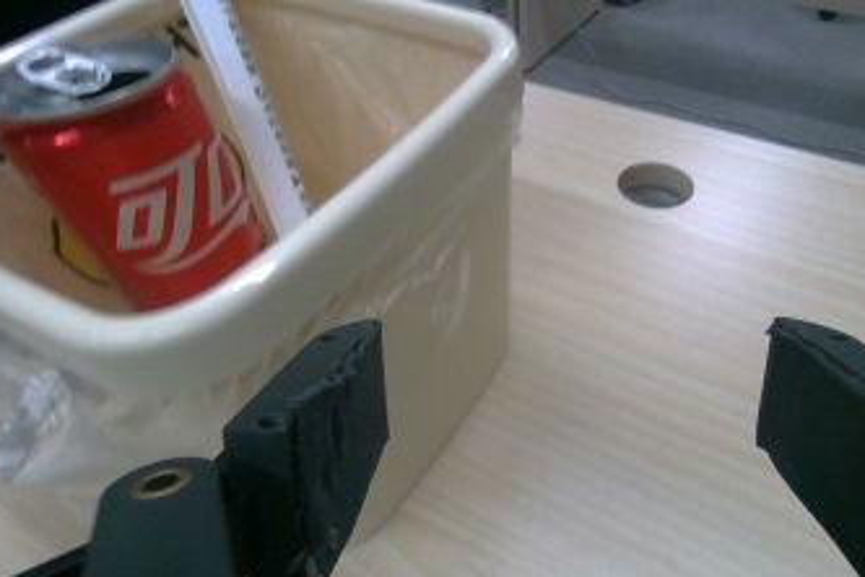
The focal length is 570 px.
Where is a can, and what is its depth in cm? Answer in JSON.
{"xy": [92, 107], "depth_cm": 15.3}
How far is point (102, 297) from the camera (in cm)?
23.2
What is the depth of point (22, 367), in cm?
16.5
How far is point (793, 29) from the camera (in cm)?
190.1
